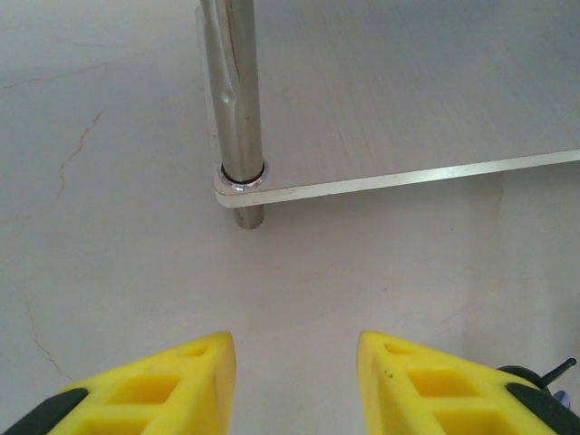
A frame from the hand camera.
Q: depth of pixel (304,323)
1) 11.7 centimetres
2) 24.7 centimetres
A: 2
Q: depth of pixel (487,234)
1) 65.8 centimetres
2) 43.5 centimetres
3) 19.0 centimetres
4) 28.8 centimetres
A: 4
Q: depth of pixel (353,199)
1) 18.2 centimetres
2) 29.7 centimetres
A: 2
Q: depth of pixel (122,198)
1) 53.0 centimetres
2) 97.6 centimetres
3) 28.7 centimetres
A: 3
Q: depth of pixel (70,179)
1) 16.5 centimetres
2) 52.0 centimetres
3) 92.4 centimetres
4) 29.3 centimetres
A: 4
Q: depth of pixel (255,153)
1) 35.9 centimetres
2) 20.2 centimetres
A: 2
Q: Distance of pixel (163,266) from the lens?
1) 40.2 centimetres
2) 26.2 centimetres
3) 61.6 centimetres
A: 2
